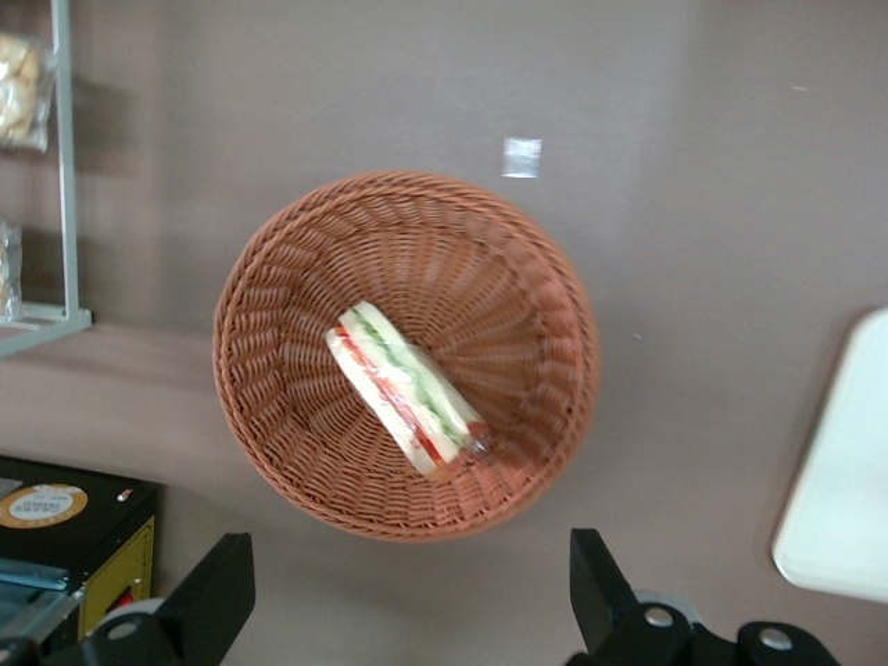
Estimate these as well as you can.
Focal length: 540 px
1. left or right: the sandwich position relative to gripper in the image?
Left.
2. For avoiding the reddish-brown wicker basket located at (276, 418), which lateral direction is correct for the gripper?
Right.
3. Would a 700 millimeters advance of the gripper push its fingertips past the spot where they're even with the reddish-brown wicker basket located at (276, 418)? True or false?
True.
